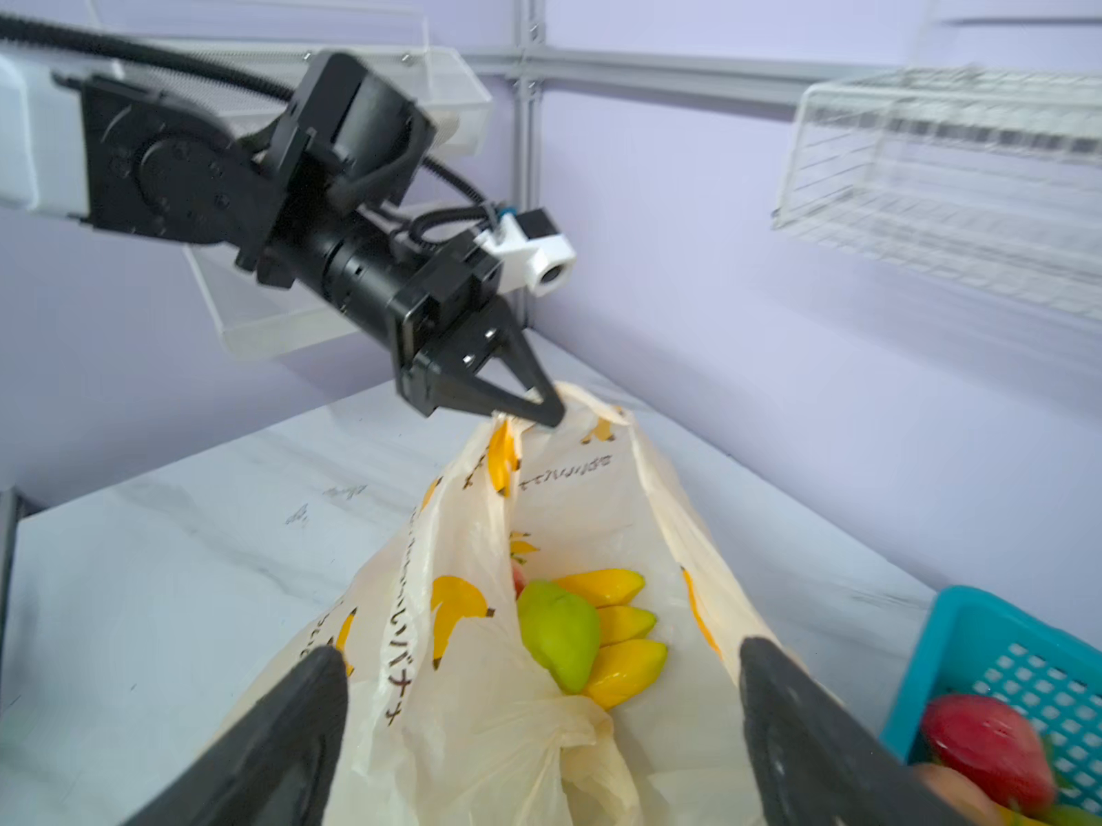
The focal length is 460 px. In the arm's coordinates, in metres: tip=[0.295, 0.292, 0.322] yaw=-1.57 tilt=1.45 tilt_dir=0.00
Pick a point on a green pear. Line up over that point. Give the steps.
Green pear: at (559, 634)
Going straight down, the gripper lands: below the picture
Gap right in the picture ≈ 0.026 m
Gap up in the picture ≈ 0.131 m
Picture right, in the arm's axes = (cos(yaw), sin(yaw)) = (cos(-1.57), sin(-1.57)) = (0.001, -1.000)
Picture up, in the arm's axes = (-sin(yaw), cos(yaw)) = (1.000, 0.001)
Move = gap right * picture right + gap up * picture up = 0.026 * (0.001, -1.000) + 0.131 * (1.000, 0.001) = (0.131, -0.026) m
Target = tip + move = (0.295, 0.292) + (0.131, -0.026) = (0.426, 0.266) m
Distance to move = sqrt(0.131^2 + (-0.026)^2) = 0.134 m
Lined up before the move (within 0.02 m)? 0.134 >= 0.02, so no
